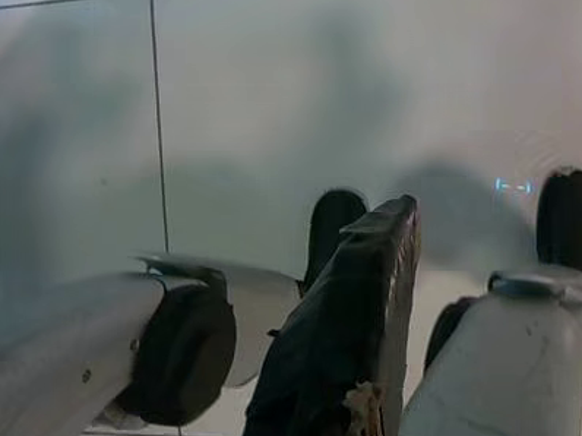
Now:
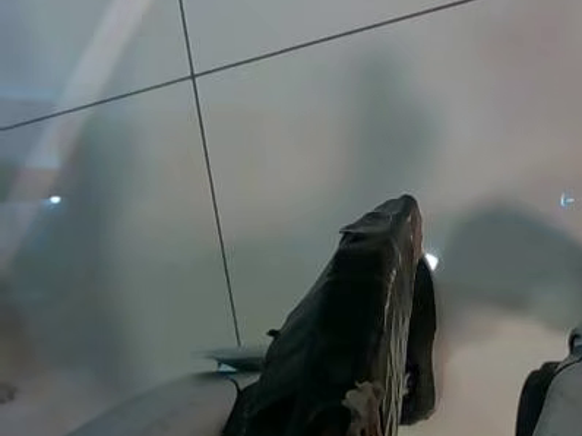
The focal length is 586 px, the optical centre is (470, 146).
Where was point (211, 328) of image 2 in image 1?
[139, 248]
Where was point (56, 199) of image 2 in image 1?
out of view
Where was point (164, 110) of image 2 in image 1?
[115, 21]
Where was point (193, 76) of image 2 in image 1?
out of view
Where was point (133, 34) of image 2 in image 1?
out of view
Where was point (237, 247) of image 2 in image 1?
[175, 171]
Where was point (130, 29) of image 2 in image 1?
out of view
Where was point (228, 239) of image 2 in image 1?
[167, 161]
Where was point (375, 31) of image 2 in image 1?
out of view
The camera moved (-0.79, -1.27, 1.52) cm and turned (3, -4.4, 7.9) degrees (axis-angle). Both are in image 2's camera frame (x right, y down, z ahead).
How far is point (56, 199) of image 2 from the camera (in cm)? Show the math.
In image 1: out of view, so can't triangulate
Depth ≈ 86.8 cm
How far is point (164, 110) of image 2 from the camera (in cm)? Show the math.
In image 1: (115, 21)
Lens distortion: small
Without the rotation = (115, 21) rotated by (-3, 4.4, -7.9) degrees = (165, 102)
Parallax in y = 102 − 110 = -8 px, too small to triangulate
Depth ≈ 81.0 cm
